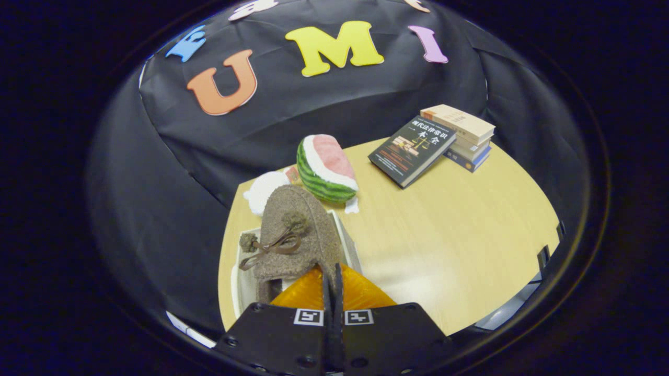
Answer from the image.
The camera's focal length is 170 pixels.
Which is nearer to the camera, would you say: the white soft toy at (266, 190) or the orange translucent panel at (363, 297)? the orange translucent panel
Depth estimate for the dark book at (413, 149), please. 47.5 cm
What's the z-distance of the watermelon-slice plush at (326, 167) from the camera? 41.6 cm
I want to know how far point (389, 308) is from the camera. 6.3 cm
